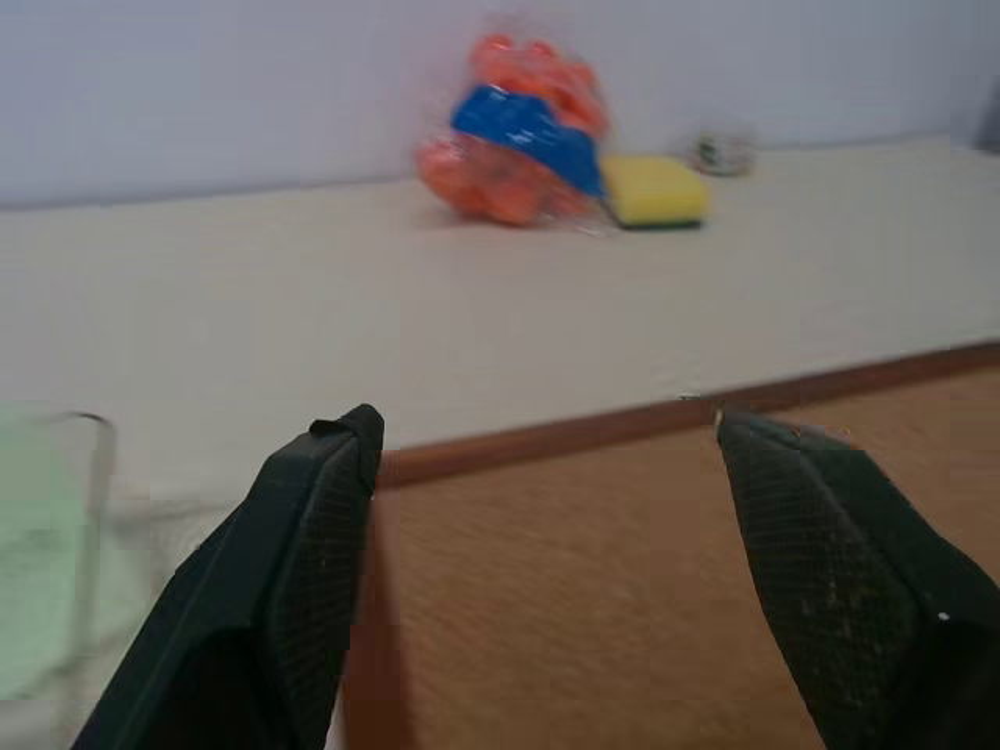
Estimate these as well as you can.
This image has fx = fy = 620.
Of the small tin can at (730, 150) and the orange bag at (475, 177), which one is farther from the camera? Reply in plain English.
The farther one is the small tin can.
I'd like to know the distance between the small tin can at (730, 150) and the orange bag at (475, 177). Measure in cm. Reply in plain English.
Just about 30.6 centimetres.
